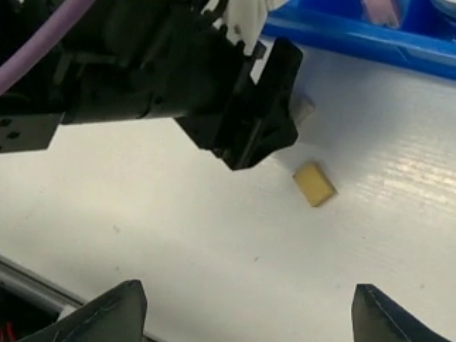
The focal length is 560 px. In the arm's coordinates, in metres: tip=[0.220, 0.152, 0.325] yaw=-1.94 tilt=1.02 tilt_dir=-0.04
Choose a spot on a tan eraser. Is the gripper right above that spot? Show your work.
Tan eraser: pixel (316, 188)
Going straight down, the gripper lands at: (450, 273)
Offset right in the image ≈ -0.104 m
Offset up in the image ≈ 0.068 m
Image right, in the arm's axes = (cos(yaw), sin(yaw)) = (cos(-1.94), sin(-1.94)) = (-0.361, -0.933)
Image up, in the arm's axes = (-sin(yaw), cos(yaw)) = (0.933, -0.361)
Move = offset right · image right + offset up · image up = -0.104 · (-0.361, -0.933) + 0.068 · (0.933, -0.361) = (0.101, 0.072) m
Target = tip + move = (0.220, 0.152) + (0.101, 0.072) = (0.321, 0.224) m
Length of the move = √(0.101² + 0.072²) = 0.124 m
Lined up (within 0.02 m)? 0.124 ≥ 0.02, so no
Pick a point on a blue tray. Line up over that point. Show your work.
Blue tray: pixel (322, 20)
Going straight down, the gripper lands at: (450, 273)
Offset right in the image ≈ -0.067 m
Offset up in the image ≈ 0.173 m
Image right, in the arm's axes = (cos(yaw), sin(yaw)) = (cos(-1.94), sin(-1.94)) = (-0.361, -0.933)
Image up, in the arm's axes = (-sin(yaw), cos(yaw)) = (0.933, -0.361)
Move = offset right · image right + offset up · image up = -0.067 · (-0.361, -0.933) + 0.173 · (0.933, -0.361) = (0.186, 0.000) m
Target = tip + move = (0.220, 0.152) + (0.186, 0.000) = (0.406, 0.152) m
Length of the move = √(0.186² + 0.000²) = 0.186 m
Already lined up (within 0.02 m)? 0.186 ≥ 0.02, so no
